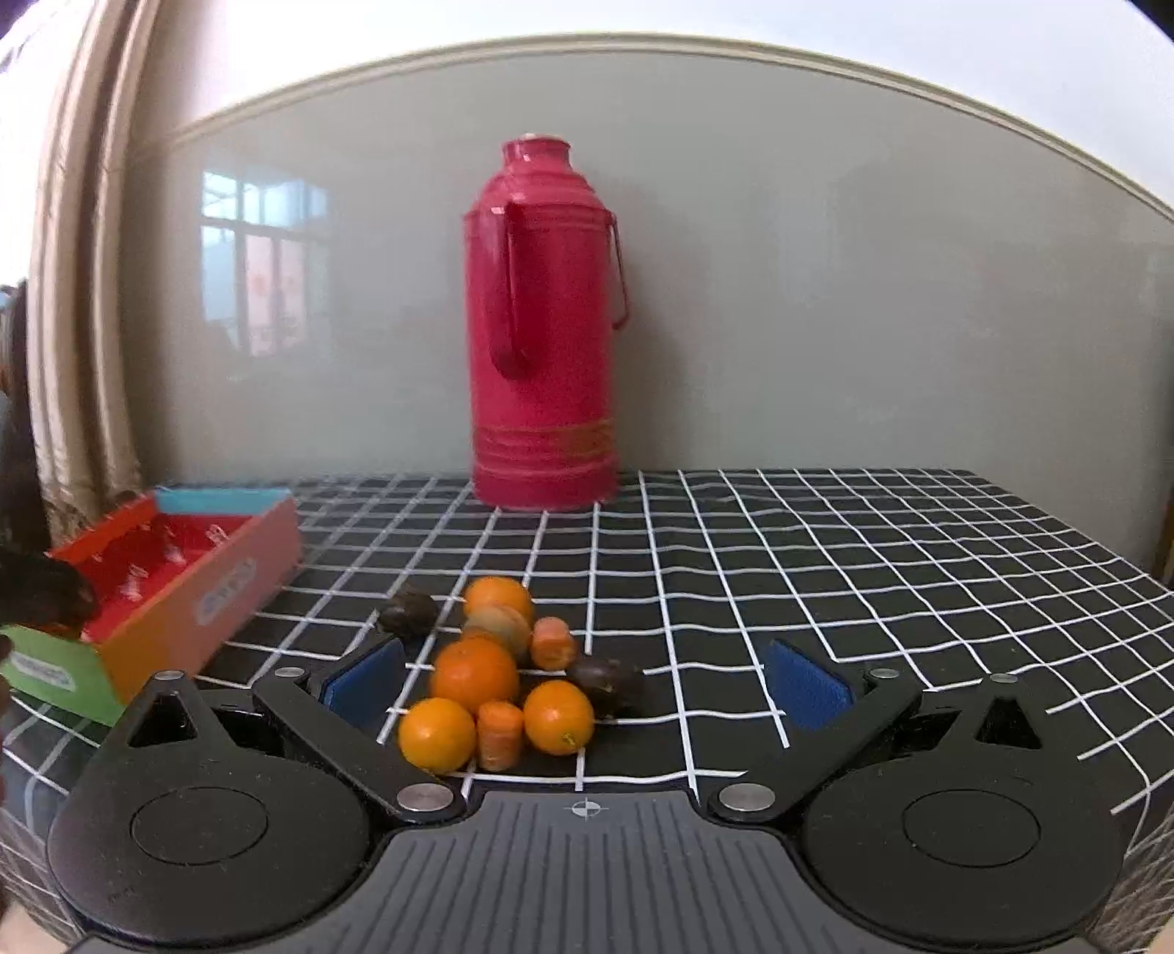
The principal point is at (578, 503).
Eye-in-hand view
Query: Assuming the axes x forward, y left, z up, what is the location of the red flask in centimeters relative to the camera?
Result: [42.3, 3.9, 23.2]
